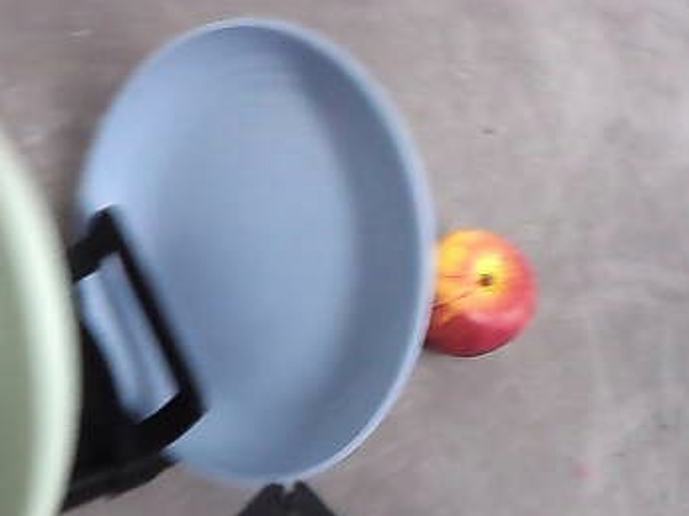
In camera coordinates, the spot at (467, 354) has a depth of 53.1 cm.
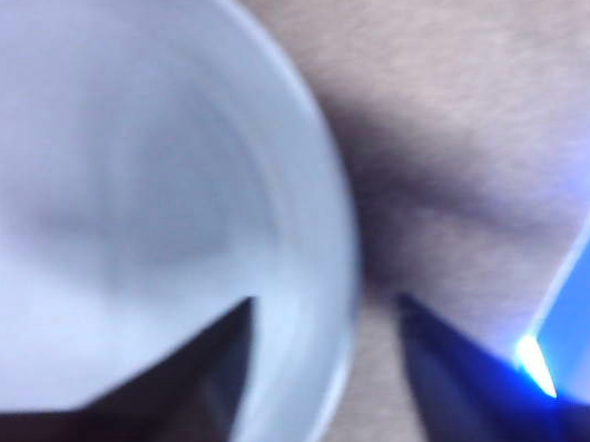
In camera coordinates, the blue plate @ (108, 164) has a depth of 17.0 cm.
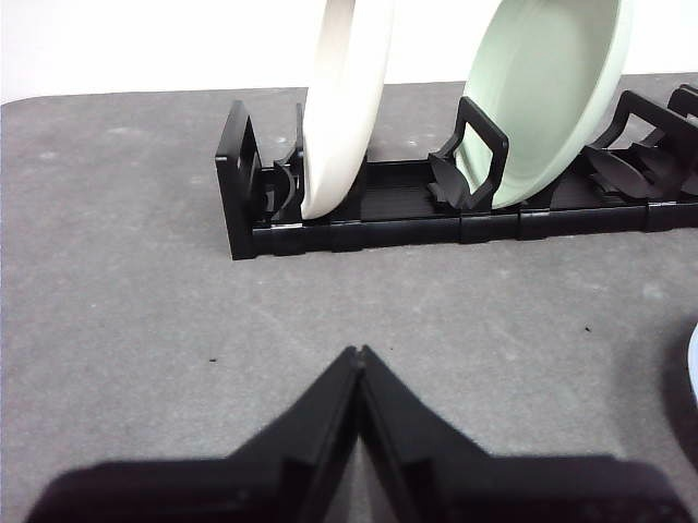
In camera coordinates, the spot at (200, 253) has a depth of 36.6 cm.
